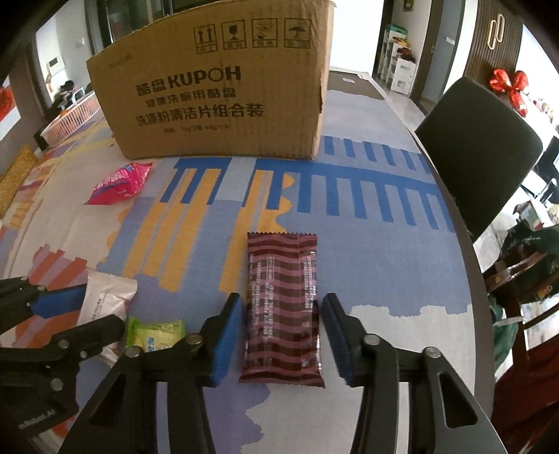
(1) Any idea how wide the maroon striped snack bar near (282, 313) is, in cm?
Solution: Somewhere near 4.0 centimeters.
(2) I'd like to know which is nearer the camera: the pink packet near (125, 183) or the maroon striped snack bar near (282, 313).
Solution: Closer: the maroon striped snack bar
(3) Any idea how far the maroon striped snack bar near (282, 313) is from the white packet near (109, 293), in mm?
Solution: Somewhere around 114 millimeters.
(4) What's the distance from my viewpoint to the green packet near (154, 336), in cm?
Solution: 9.9 centimeters, roughly.
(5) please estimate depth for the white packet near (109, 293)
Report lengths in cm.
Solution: Somewhere near 10.4 centimeters.
